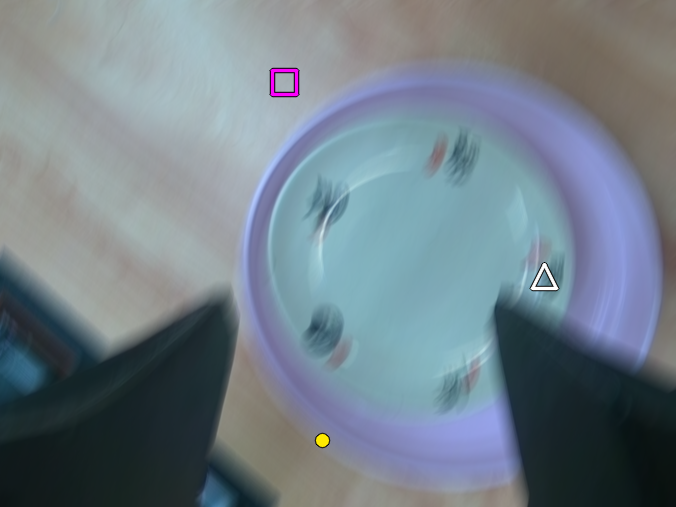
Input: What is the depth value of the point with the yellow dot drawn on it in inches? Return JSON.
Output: {"result_in": 12.6}
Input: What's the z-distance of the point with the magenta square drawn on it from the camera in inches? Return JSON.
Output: {"result_in": 11.6}
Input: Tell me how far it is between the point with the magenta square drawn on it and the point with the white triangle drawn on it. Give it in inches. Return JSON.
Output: {"result_in": 6.6}
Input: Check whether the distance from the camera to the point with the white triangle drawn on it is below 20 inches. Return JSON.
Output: {"result": true}
